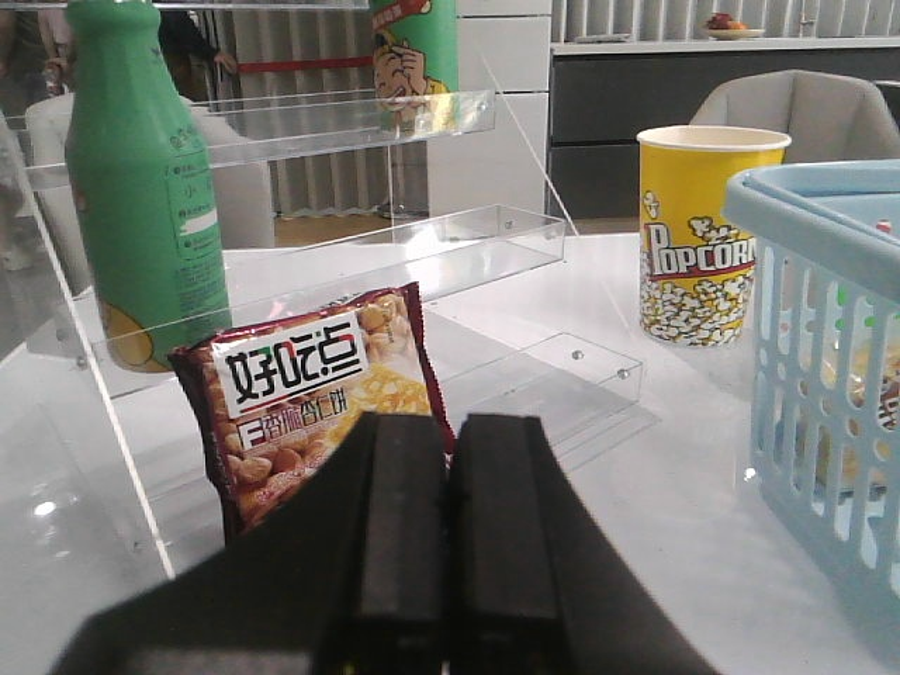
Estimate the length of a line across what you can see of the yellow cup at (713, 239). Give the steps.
Actual span ~ 19.7 cm
Opposite edges: (713, 127), (713, 345)
Span in pixels = 345 - 127 = 218 px
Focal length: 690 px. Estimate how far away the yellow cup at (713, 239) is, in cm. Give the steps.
Depth = focal length * actual span / span in pixels = 690 * 19.7 / 218 = 62.4 cm
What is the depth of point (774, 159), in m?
0.539
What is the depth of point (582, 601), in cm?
7.2
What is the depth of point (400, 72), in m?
0.506
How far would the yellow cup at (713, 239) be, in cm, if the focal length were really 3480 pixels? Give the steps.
Depth = focal length * actual span / span in pixels = 3480 * 19.7 / 218 = 314.5 cm
